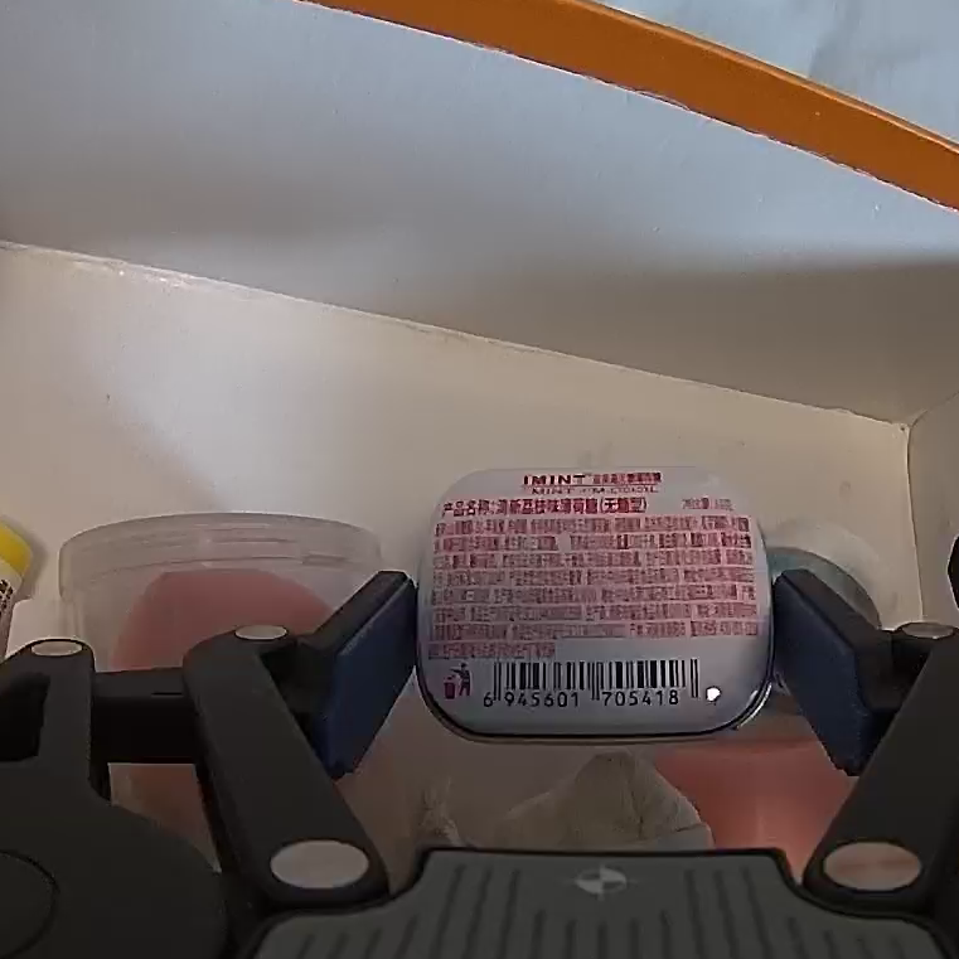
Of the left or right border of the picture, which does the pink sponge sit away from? right
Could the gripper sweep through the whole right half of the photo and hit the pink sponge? no
